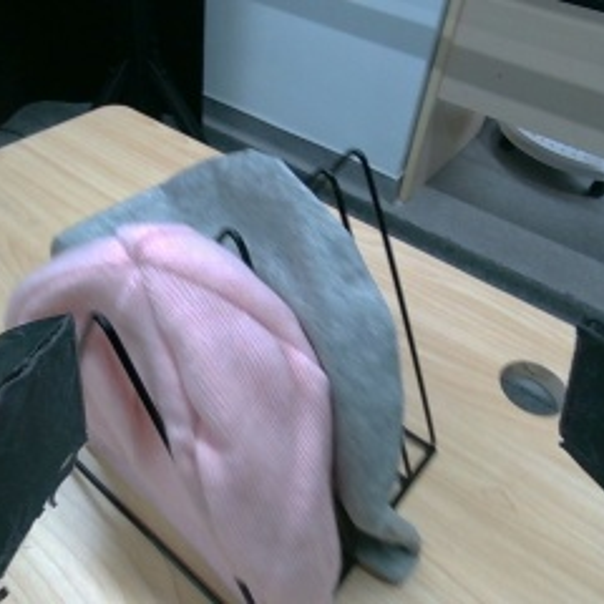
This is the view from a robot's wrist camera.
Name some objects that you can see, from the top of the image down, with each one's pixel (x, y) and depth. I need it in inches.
- pink knit hat: [242, 396]; 7.3 in
- black wire rack: [419, 451]; 13.8 in

